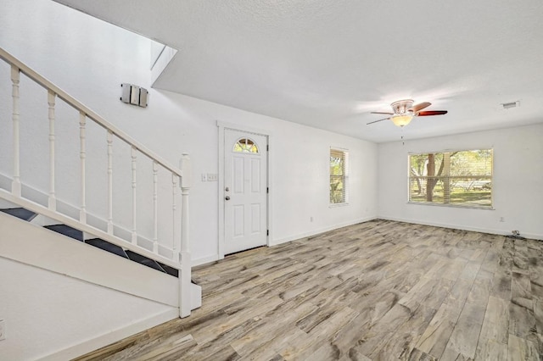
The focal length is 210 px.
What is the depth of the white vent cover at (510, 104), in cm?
324.2
